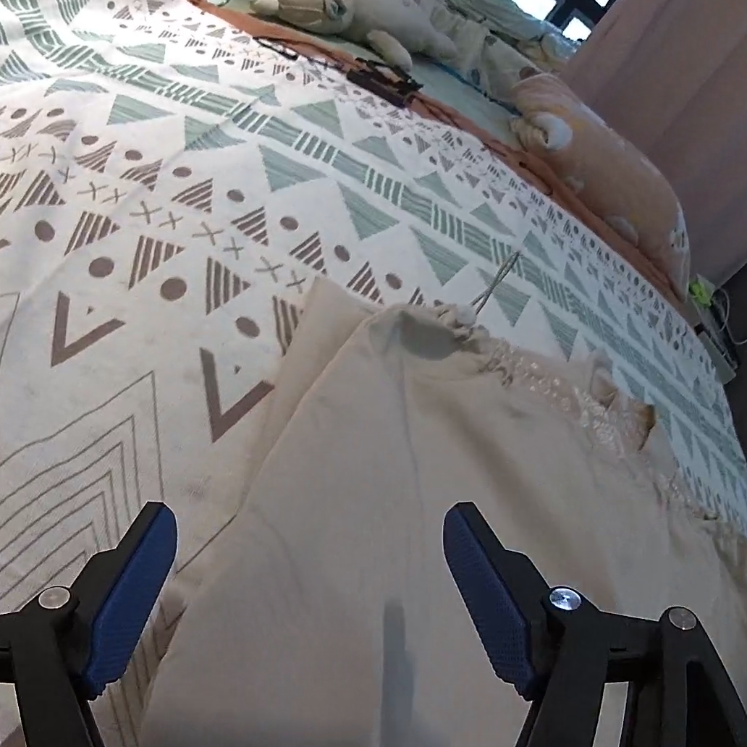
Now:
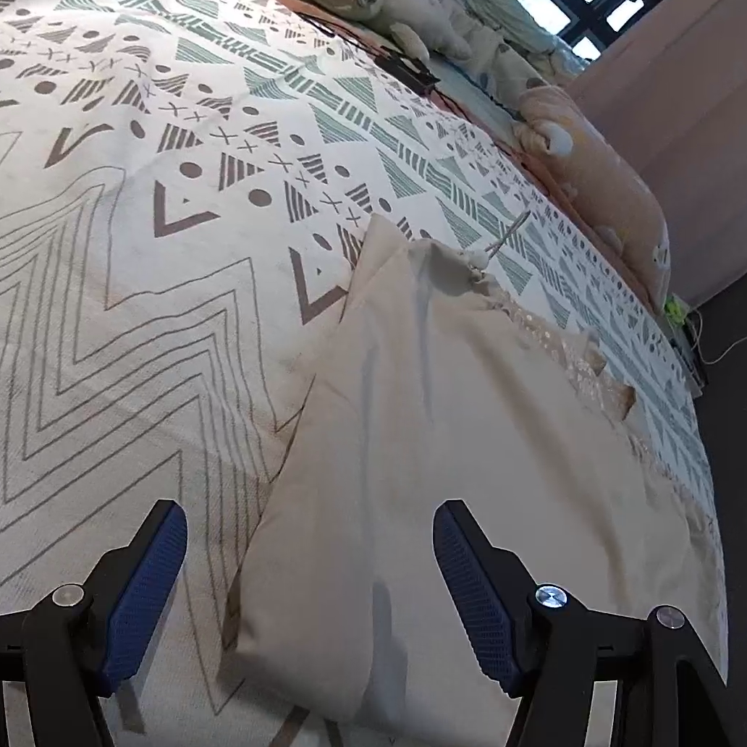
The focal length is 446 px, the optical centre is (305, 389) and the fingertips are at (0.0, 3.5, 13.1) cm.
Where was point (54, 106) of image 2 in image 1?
out of view
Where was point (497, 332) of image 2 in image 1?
[483, 404]
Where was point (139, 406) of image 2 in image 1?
[27, 569]
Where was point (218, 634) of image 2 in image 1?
out of view
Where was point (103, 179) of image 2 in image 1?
out of view
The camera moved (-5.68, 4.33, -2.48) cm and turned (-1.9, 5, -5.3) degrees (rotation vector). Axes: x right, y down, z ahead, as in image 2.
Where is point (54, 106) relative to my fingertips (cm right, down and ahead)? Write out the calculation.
In image 1: out of view, so can't triangulate
Depth by eye: about 19.7 cm
Right of the camera: about -15.2 cm
Down from the camera: about -17.2 cm
From the fingertips = (right, down, depth) - fingertips = (-15.2, -17.2, 19.7) - (0.0, 3.5, 13.1) = (-15.2, -20.7, 6.6) cm
Would the fingertips close on that exact spot? no
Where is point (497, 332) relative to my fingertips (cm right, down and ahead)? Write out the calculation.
In image 1: (483, 404)
Lens distortion: too large to triangulate
Depth by eye: about 28.4 cm
Right of the camera: about 13.1 cm
Down from the camera: about -3.9 cm
From the fingertips = (right, down, depth) - fingertips = (13.1, -3.9, 28.4) - (0.0, 3.5, 13.1) = (13.1, -7.4, 15.3) cm
Would the fingertips close on that exact spot? no
